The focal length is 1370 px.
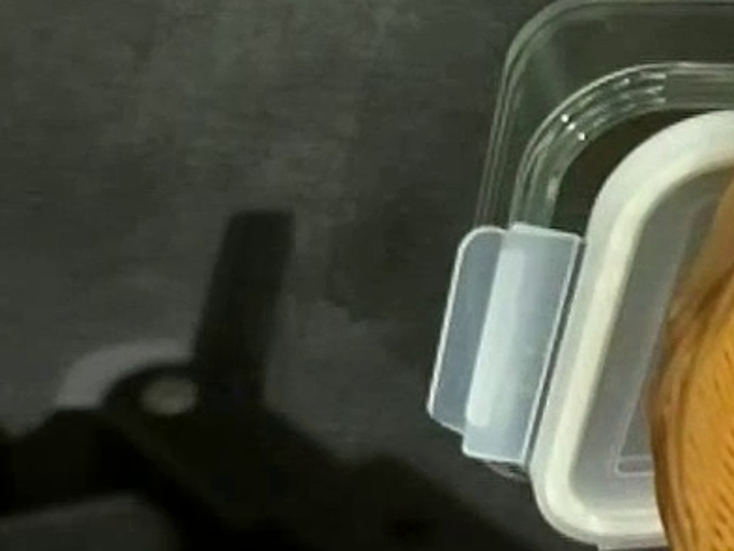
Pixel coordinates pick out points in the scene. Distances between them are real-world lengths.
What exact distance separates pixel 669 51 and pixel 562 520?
0.123 meters

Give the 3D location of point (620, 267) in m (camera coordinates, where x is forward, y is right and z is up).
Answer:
(0.304, 0.056, 0.002)

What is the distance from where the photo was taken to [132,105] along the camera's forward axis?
0.333m

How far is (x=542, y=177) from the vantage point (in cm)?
30.5

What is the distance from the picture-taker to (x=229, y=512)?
3.92 inches

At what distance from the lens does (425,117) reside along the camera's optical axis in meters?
0.351

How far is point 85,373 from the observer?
0.389m

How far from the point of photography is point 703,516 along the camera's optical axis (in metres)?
0.283

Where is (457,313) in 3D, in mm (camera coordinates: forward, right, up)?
(318, 21, -8)

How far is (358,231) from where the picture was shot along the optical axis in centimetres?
37.4

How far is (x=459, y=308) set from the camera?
0.316m

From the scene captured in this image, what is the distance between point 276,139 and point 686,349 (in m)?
0.134

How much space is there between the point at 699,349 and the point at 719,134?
61 mm

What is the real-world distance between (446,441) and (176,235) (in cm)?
12.3

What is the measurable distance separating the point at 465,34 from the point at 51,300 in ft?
0.429

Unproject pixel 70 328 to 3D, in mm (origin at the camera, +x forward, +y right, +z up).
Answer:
(377, -80, -14)

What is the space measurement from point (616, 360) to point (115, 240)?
13.2 cm

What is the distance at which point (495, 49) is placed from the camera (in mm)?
340
